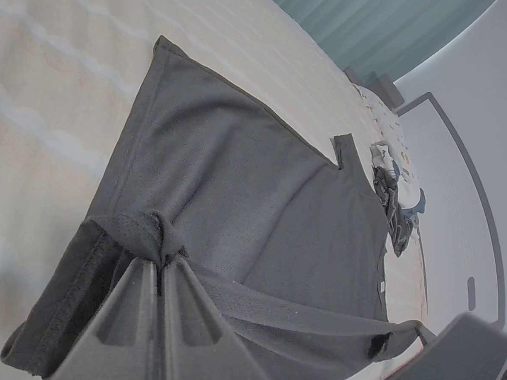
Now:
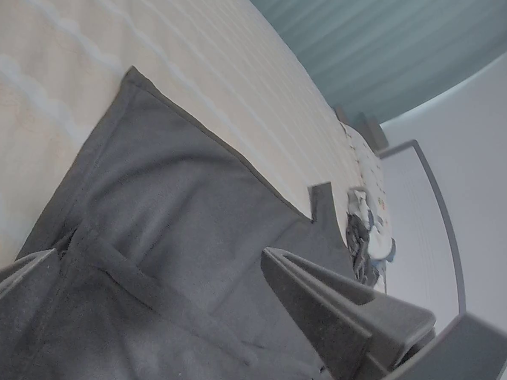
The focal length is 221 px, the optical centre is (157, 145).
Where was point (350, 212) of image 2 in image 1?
[375, 165]
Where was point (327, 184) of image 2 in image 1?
[348, 135]
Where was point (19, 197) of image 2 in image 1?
[92, 140]
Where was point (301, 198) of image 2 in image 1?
[325, 146]
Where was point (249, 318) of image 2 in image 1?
[299, 245]
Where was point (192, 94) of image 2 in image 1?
[212, 58]
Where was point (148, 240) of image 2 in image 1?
[204, 168]
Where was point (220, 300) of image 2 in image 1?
[271, 225]
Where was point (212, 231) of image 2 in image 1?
[253, 164]
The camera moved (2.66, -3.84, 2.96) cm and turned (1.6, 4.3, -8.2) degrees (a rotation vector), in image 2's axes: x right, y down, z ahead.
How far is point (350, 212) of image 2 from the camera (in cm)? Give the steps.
Same point in image 1: (375, 165)
Lens distortion: too large to triangulate
Depth by eye ≈ 55.3 cm
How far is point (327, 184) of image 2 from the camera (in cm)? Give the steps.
Same point in image 1: (348, 135)
Lens distortion: too large to triangulate
Depth by eye ≈ 42.9 cm
